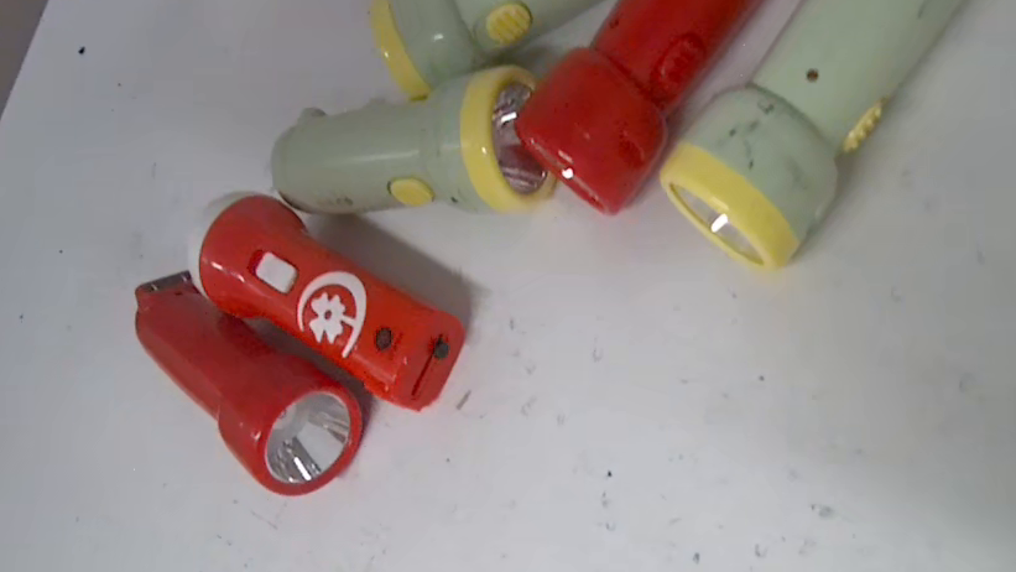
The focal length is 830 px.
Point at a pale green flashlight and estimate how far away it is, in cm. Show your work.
Location: (750, 170)
Endpoints: (801, 3), (905, 79)
Apparent size = sqrt((905 - 801)^2 + (79 - 3)^2) = 129 px
Actual size: about 3.5 cm
Distance = focal length * actual size / apparent size = 830 * 3.5 / 129 = 22.5 cm
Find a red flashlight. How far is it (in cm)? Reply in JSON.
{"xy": [593, 133], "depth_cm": 25.9}
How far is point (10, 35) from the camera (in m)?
0.581
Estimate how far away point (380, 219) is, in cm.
35.1
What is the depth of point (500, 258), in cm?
31.7
